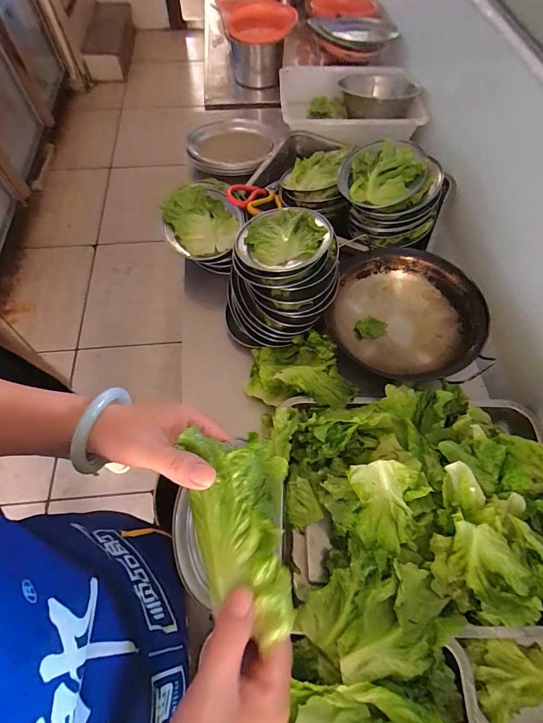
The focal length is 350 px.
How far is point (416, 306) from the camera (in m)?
0.567
